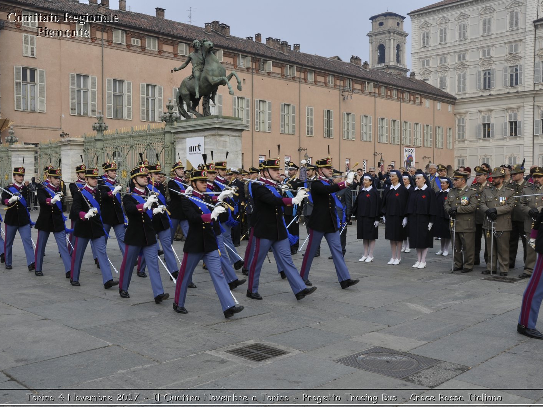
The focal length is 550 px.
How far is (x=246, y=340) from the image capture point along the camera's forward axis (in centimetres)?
608

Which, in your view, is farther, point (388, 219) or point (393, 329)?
point (388, 219)

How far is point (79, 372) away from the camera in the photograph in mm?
5052

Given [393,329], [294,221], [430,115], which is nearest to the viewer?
[393,329]

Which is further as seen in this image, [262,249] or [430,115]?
[430,115]

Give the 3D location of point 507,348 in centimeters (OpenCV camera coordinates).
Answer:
(248, 152, 584)

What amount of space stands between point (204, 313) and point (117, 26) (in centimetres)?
2745

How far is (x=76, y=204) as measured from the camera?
29.2 feet

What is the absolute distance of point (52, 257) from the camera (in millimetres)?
12274

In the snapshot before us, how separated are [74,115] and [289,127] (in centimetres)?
1625

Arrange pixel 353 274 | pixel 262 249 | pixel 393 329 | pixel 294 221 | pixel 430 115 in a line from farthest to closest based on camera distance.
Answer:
pixel 430 115 → pixel 294 221 → pixel 353 274 → pixel 262 249 → pixel 393 329

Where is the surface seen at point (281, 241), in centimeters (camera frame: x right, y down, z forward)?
(14, 55, 803)

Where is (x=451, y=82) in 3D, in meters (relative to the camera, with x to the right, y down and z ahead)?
(18.34, -12.40, 56.74)

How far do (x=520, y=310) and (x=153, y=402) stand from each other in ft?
14.3

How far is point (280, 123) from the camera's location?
40106 mm

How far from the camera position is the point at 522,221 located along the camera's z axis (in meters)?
10.3

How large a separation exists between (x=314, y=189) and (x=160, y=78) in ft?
88.1

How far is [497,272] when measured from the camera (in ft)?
33.5

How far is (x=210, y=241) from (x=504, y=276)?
575 cm

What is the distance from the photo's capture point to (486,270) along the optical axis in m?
10.3

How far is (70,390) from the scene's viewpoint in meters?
4.65

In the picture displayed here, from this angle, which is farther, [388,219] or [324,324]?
[388,219]

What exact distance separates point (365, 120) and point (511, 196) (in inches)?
1485
